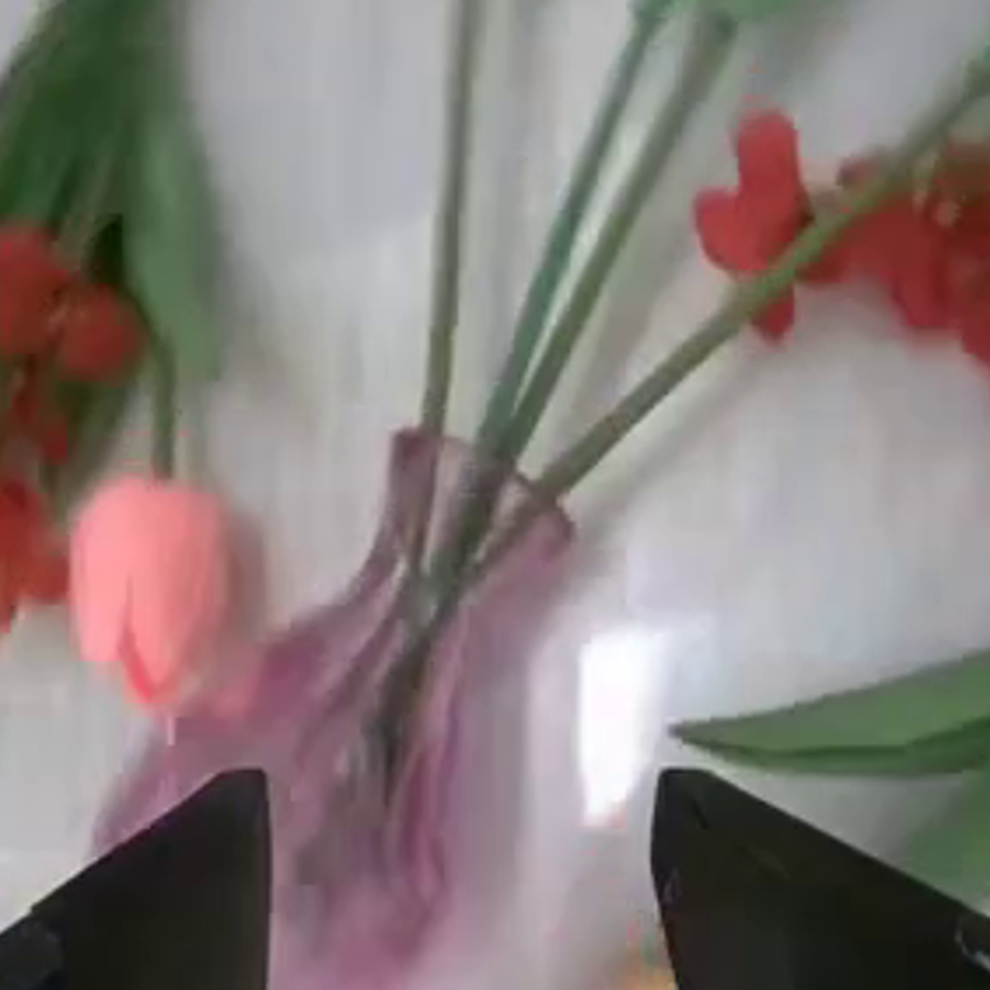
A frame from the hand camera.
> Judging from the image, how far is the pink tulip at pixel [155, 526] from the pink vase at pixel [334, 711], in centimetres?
From the pink tulip at pixel [155, 526] to the pink vase at pixel [334, 711] it is 5.0 cm.
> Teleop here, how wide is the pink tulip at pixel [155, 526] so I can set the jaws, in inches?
Side to side, the width of the pink tulip at pixel [155, 526] is about 1.2 in.
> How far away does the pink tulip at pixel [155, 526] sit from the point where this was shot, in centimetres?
In camera coordinates, the pink tulip at pixel [155, 526] has a depth of 22.0 cm.
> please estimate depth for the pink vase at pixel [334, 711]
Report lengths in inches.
From where the picture was taken, the pink vase at pixel [334, 711] is about 8.6 in away.
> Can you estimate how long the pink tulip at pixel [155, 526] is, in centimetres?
Physically, the pink tulip at pixel [155, 526] is about 4.4 cm in length.
